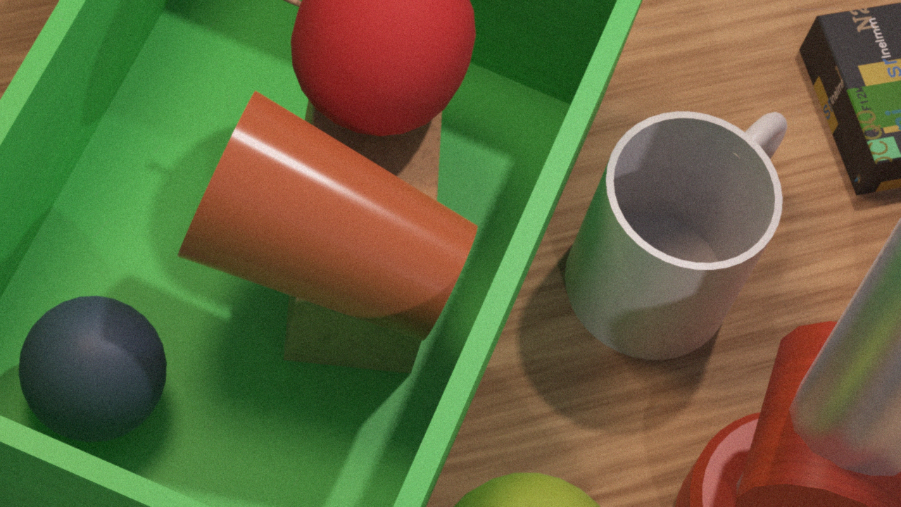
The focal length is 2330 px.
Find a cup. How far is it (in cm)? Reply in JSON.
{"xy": [326, 224], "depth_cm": 84.9}
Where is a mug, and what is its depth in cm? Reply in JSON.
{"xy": [684, 215], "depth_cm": 100.0}
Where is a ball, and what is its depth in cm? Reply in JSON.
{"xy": [92, 368], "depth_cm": 87.5}
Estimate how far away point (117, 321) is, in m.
0.886
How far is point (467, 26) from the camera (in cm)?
89.6
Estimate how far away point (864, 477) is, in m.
0.826
